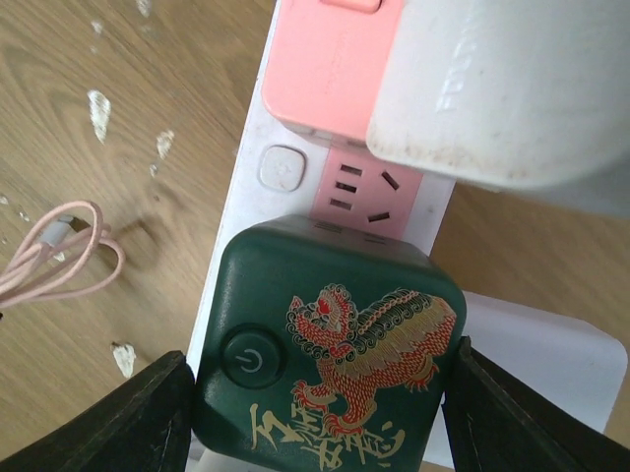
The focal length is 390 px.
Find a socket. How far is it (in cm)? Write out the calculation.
Position in the image: (366, 194)
Edge pixels: (321, 179), (413, 206)
Size in pixels = √((413 − 321)² + (206 − 179)²) = 96 px
True size ≈ 3.3 cm
Depth = focal length × true size / size in pixels = 390 × 3.3 / 96 = 13.4 cm
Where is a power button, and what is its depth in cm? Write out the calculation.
Position in the image: (252, 354)
Edge pixels: (222, 358), (282, 358)
Size in pixels = 282 − 222 = 60 px
True size ≈ 1.3 cm
Depth = focal length × true size / size in pixels = 390 × 1.3 / 60 = 8.4 cm
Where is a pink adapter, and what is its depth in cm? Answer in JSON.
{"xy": [322, 105], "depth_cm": 8.8}
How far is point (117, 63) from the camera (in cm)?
17.1
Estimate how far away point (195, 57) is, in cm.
16.6
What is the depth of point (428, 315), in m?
0.08
